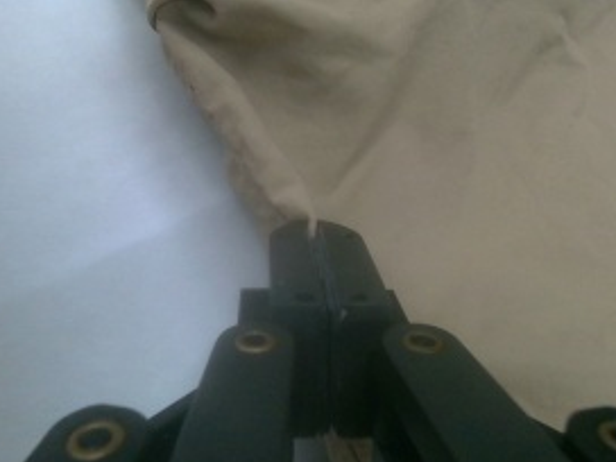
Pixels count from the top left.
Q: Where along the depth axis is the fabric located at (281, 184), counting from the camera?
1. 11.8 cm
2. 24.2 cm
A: 1
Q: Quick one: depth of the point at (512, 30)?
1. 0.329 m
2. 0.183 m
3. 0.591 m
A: 2
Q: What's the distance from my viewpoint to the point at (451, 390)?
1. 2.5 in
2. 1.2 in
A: 1
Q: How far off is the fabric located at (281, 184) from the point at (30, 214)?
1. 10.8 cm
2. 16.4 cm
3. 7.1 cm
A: 3
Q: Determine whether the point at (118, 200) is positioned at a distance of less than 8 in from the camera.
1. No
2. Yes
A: 2
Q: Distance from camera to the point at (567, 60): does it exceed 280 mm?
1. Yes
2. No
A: 2
